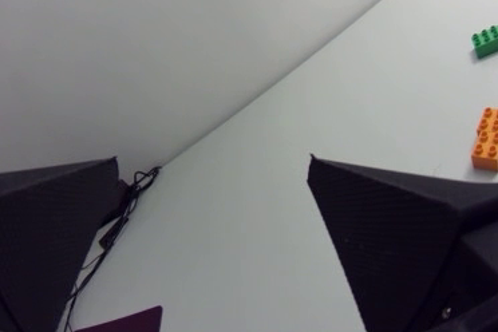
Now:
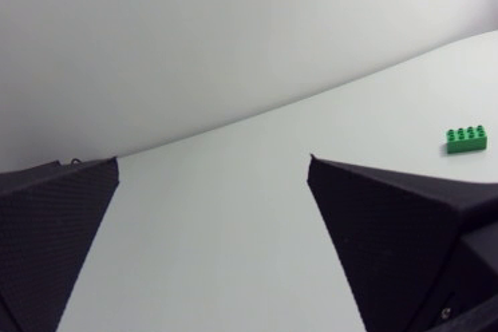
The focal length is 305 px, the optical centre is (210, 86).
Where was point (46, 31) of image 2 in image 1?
[63, 66]
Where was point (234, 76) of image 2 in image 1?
[255, 44]
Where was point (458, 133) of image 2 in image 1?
[482, 35]
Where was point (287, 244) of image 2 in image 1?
hidden
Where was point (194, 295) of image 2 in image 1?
[277, 269]
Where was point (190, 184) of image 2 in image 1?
[246, 161]
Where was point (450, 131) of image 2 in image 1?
[475, 36]
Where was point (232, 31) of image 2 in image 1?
[237, 2]
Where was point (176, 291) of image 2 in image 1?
[259, 270]
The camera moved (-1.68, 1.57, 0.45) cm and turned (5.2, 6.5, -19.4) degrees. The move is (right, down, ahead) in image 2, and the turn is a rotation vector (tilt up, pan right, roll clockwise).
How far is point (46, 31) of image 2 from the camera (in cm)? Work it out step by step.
Same point in image 1: (63, 66)
Lens distortion: too large to triangulate
Depth by eye ≈ 74.6 cm
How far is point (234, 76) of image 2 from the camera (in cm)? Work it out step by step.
Same point in image 1: (255, 44)
Lens distortion: small
Without the rotation = (255, 44) rotated by (-5.2, -6.5, 19.4) degrees = (227, 83)
Disparity in x = 227 − 234 = -7 px, too small to triangulate
Depth by eye ≈ 78.1 cm
